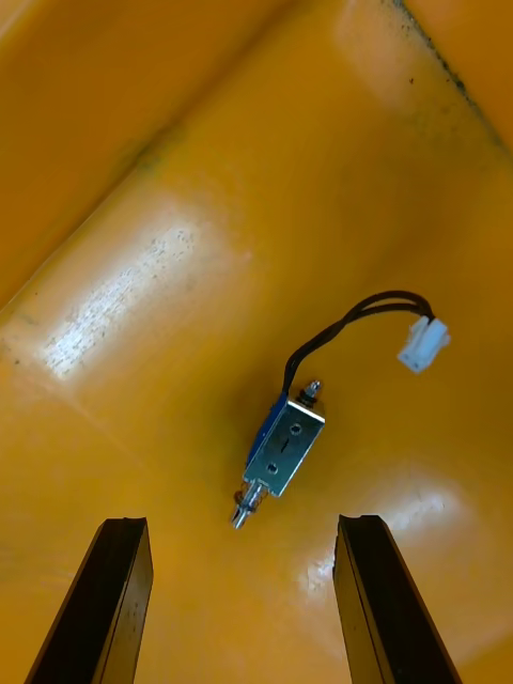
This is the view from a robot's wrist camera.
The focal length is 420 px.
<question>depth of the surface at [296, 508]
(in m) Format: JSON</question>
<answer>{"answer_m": 0.148}</answer>
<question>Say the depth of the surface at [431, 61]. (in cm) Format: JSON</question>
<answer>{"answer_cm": 11.4}</answer>
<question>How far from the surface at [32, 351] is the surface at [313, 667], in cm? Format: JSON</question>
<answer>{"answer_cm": 16.2}</answer>
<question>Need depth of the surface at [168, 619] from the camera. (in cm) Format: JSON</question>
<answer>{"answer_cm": 16.2}</answer>
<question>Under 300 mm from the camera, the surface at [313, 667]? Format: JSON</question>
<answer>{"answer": true}</answer>
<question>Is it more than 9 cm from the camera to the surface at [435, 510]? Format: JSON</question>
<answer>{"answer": true}</answer>
